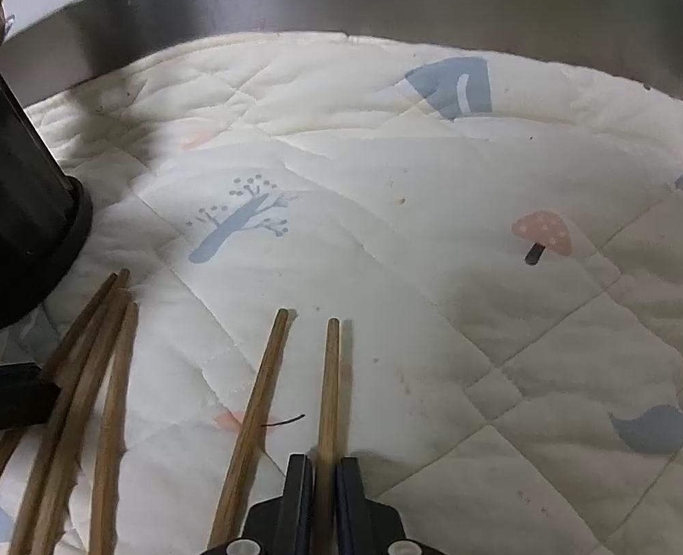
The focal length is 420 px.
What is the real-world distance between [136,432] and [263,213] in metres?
0.11

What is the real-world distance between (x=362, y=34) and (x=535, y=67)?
0.337ft

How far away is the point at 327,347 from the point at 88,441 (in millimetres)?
102

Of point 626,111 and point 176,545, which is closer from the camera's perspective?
point 176,545

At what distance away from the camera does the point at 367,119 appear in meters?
0.23

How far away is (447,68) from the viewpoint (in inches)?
8.29

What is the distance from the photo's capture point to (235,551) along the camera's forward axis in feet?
0.23

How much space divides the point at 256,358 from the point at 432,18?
21.8 centimetres

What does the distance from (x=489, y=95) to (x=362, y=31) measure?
0.09 metres

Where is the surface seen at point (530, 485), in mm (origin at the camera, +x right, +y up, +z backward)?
(61, -63, -112)

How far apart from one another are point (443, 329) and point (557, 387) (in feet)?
0.15

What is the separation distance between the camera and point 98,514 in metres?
0.11

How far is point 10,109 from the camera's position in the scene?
149mm

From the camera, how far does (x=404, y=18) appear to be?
0.718ft

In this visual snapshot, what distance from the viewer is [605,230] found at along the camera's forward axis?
0.552 ft

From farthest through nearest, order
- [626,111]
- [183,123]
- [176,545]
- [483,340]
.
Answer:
[183,123], [626,111], [483,340], [176,545]

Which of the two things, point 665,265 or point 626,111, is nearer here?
point 665,265

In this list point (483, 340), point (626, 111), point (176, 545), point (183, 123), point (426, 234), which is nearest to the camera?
point (176, 545)

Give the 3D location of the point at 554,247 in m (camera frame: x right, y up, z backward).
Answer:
(0.092, 0.016, -0.167)

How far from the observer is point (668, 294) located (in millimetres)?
145

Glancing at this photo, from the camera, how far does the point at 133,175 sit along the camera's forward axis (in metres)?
0.24

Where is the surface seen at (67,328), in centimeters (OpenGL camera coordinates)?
(-13.1, -1.9, -17.1)

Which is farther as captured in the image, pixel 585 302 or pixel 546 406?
pixel 585 302
